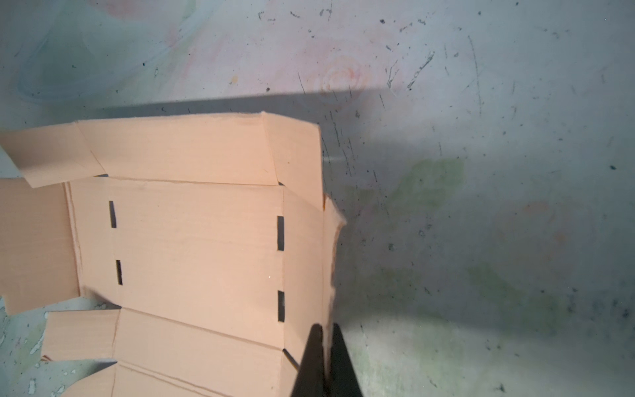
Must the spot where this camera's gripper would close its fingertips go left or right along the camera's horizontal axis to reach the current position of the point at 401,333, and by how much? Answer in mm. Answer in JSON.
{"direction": "right", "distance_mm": 49}

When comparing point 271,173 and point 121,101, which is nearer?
point 271,173

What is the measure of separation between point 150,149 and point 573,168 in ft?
0.871

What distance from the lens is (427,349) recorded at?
0.135 metres

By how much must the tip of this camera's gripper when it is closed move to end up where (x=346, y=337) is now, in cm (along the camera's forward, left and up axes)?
(5.0, -1.6, -2.9)

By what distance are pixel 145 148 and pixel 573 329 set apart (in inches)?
11.02

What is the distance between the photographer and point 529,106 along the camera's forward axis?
137 millimetres

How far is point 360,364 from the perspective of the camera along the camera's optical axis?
5.59 inches

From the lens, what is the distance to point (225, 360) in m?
0.157

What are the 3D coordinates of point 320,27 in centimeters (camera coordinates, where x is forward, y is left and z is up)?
(17.6, 0.0, 13.1)

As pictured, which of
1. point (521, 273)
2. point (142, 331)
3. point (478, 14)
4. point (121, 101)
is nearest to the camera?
point (521, 273)

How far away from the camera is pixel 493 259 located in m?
0.132

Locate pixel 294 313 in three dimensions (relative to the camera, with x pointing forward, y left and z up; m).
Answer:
(0.136, 0.016, -0.061)

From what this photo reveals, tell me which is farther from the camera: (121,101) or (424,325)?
(121,101)

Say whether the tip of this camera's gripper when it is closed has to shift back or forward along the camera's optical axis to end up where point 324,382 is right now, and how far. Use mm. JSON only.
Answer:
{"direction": "back", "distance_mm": 25}

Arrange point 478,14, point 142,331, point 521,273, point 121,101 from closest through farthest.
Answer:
point 521,273 → point 478,14 → point 142,331 → point 121,101

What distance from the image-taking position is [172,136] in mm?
145

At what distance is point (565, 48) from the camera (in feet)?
0.446

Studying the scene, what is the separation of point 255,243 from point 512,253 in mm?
158

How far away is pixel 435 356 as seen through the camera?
0.133 meters

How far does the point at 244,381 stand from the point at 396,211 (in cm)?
14.9

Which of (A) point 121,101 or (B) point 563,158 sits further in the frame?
(A) point 121,101

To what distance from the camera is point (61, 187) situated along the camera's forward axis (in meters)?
0.181

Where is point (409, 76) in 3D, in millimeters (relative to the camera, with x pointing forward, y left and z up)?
(156, -62, 84)

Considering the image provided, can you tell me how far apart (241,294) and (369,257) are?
0.301ft

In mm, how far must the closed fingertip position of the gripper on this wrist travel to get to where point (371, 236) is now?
71

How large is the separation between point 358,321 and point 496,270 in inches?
3.43
